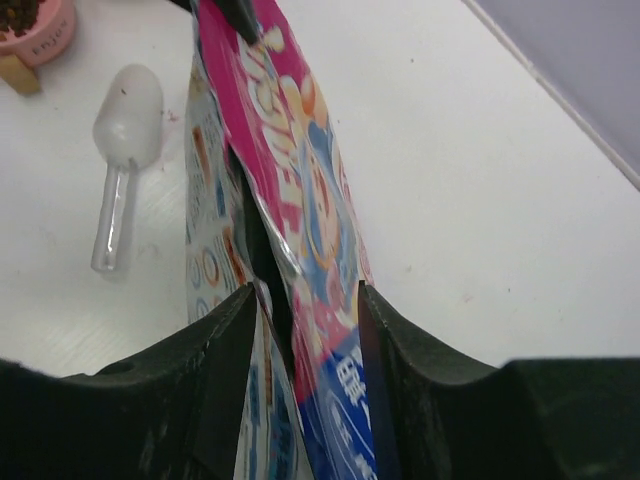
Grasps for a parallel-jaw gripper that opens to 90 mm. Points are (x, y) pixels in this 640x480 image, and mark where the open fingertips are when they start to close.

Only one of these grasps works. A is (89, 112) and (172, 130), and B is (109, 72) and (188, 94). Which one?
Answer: A

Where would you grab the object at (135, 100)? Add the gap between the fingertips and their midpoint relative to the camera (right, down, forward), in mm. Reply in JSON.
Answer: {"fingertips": [[82, 133], [164, 158]], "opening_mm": 85, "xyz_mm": [-211, -101, 413]}

